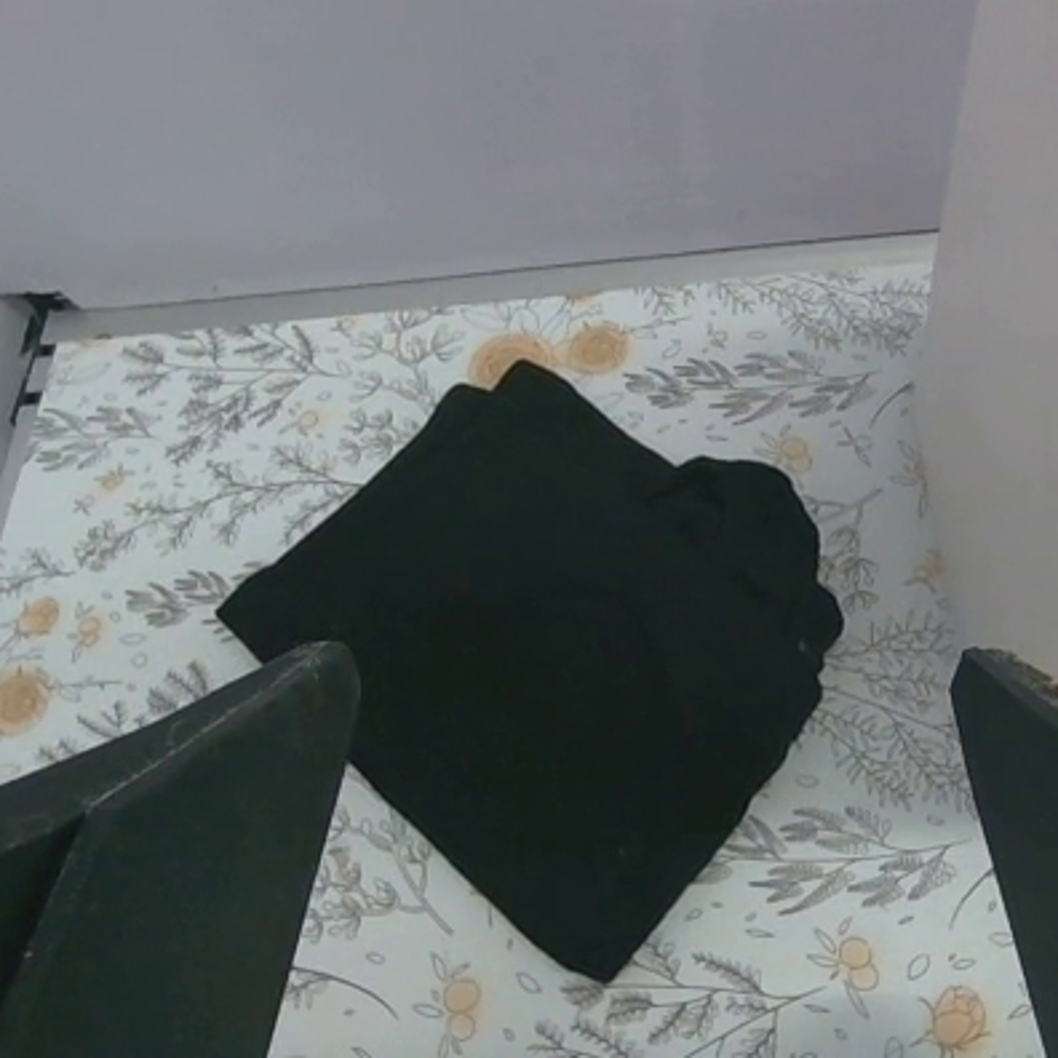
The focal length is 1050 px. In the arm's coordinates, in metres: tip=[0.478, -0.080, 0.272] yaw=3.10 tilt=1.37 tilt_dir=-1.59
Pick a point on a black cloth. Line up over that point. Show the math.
Black cloth: at (586, 626)
Going straight down, the gripper lands at: (725, 927)
Gap right in the image ~ -0.049 m
Gap up in the image ~ 0.106 m
Image right, in the arm's axes = (cos(yaw), sin(yaw)) = (cos(3.10), sin(3.10)) = (-0.999, 0.042)
Image up, in the arm's axes = (-sin(yaw), cos(yaw)) = (-0.042, -0.999)
Move = gap right * image right + gap up * image up = -0.049 * (-0.999, 0.042) + 0.106 * (-0.042, -0.999) = (0.044, -0.108) m
Target = tip + move = (0.478, -0.080) + (0.044, -0.108) = (0.522, -0.188) m
Length of the move = sqrt(0.044**2 + (-0.108)**2) = 0.117 m
Already lined up (within 0.02 m)? 0.117 >= 0.02, so no
